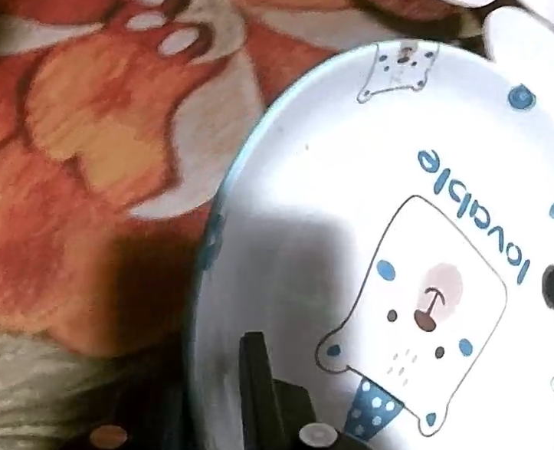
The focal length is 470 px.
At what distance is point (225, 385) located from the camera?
0.115 meters

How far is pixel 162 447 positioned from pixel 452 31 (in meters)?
0.314

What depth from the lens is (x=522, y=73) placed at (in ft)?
0.892

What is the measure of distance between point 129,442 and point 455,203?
14.2 cm

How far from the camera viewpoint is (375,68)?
0.145m

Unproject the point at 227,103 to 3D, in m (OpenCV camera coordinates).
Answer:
(-0.022, -0.057, 0.216)

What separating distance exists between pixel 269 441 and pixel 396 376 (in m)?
0.085

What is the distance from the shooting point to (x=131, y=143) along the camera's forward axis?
0.195m

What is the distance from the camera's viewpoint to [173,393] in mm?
90

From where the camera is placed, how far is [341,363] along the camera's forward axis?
0.473 feet

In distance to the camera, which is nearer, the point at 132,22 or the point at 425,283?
the point at 425,283

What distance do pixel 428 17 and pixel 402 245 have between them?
166mm

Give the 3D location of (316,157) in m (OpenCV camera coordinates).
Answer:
(0.013, -0.021, 0.148)

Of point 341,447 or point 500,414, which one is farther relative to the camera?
point 500,414

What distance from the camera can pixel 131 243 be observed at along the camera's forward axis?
0.182 m

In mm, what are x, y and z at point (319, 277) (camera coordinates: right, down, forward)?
(13, 16, 146)

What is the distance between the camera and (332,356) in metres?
0.143

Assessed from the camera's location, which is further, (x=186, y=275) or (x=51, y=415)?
(x=186, y=275)

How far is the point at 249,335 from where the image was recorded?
0.113 m

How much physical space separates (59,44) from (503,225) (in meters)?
0.215

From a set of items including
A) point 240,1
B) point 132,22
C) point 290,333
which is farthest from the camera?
point 240,1

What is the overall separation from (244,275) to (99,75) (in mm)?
130

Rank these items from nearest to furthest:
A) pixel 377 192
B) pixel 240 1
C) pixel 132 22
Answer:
pixel 377 192, pixel 132 22, pixel 240 1
